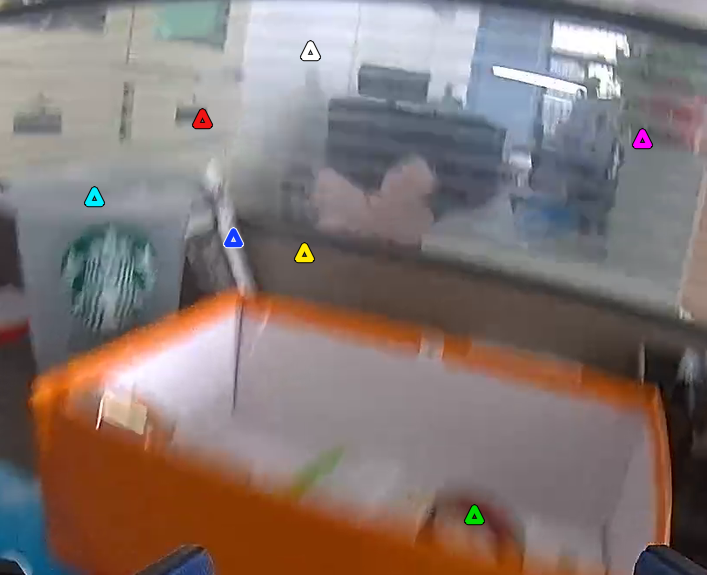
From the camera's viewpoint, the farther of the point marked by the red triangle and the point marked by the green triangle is the point marked by the red triangle.
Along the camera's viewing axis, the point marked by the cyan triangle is 0.406 metres out.
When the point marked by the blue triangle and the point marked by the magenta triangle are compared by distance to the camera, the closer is the point marked by the magenta triangle.
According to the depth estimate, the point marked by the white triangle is 0.527 metres from the camera.
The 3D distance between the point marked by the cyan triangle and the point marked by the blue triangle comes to 0.133 metres.
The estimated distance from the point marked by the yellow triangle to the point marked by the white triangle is 0.174 metres.
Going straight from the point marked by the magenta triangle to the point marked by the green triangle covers 0.299 metres.
